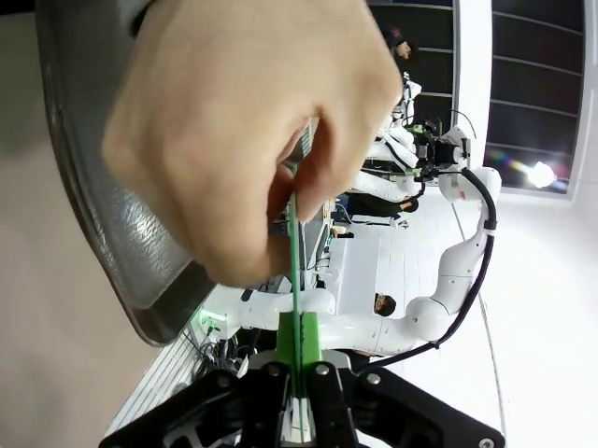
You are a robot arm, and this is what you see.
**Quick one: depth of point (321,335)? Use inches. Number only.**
33.9

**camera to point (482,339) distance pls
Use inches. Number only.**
100.8

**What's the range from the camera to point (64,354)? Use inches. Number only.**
14.1

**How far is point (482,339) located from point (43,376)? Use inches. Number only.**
120.9

